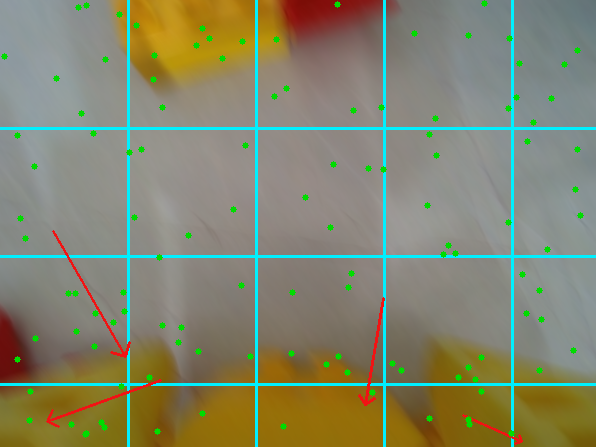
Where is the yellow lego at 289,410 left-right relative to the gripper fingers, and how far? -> 0.002 m left
